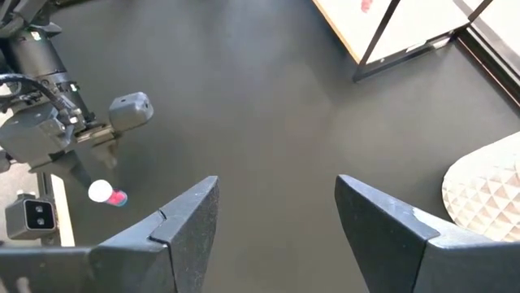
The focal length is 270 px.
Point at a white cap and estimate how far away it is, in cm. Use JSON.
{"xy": [100, 190], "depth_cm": 33.1}
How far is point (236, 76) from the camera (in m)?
0.456
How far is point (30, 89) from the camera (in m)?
0.271
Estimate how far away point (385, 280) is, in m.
0.077
